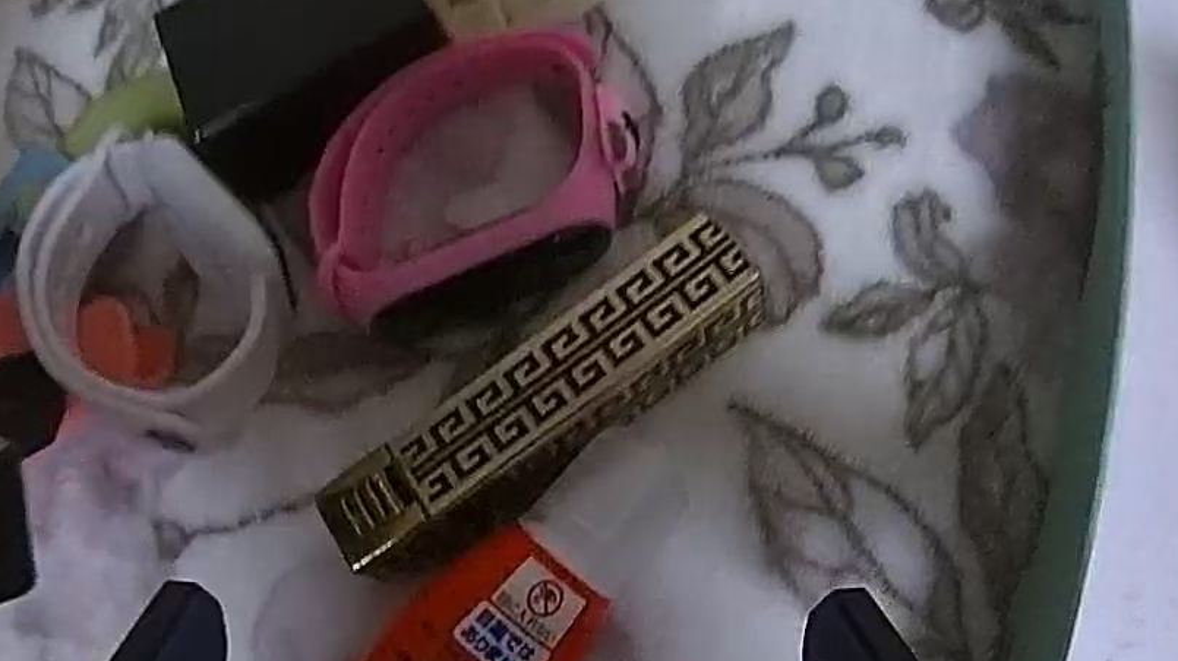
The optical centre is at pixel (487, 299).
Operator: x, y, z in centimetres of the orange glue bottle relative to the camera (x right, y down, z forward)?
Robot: (-0.2, 4.2, 12.9)
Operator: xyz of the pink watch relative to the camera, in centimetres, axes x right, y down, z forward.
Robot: (0.6, -1.7, 15.0)
